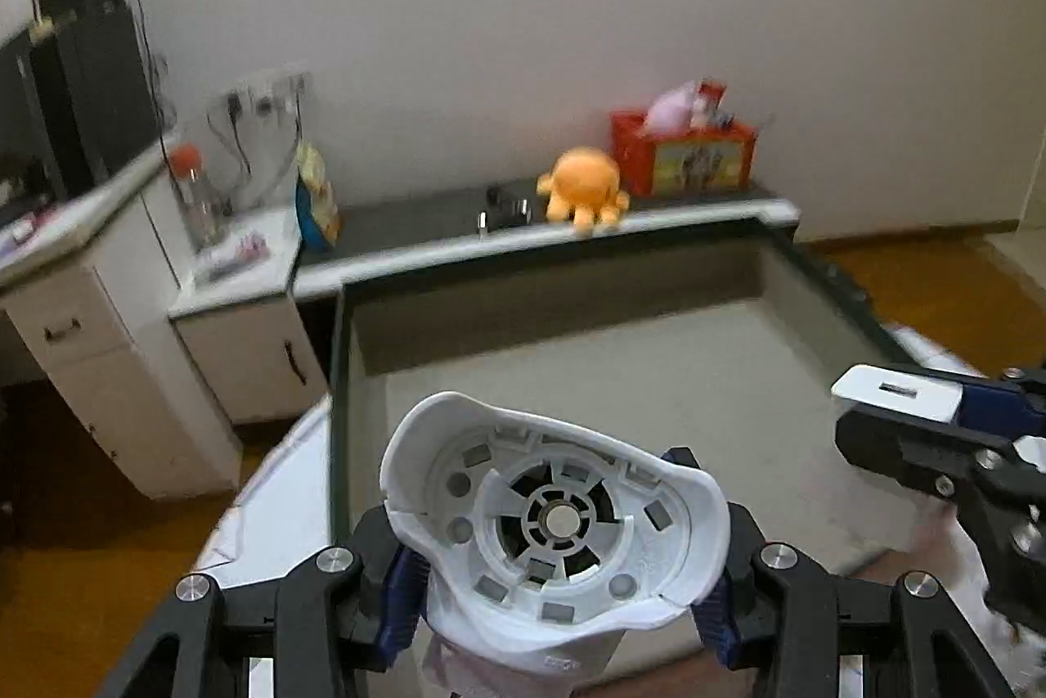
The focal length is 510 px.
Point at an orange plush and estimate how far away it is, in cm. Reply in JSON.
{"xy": [583, 189], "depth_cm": 103.1}
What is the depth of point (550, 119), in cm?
120.9
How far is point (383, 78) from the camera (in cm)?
103.5
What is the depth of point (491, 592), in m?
0.08
